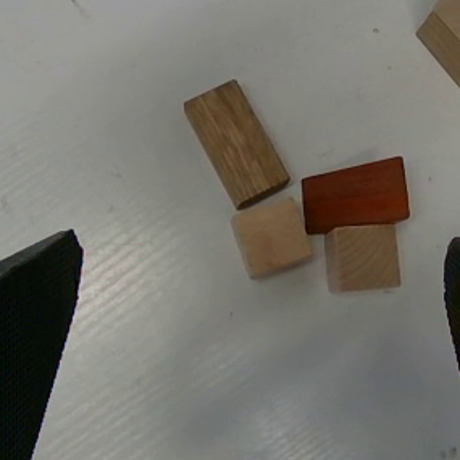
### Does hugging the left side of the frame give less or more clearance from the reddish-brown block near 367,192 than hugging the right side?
more

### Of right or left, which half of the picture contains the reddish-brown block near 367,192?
right

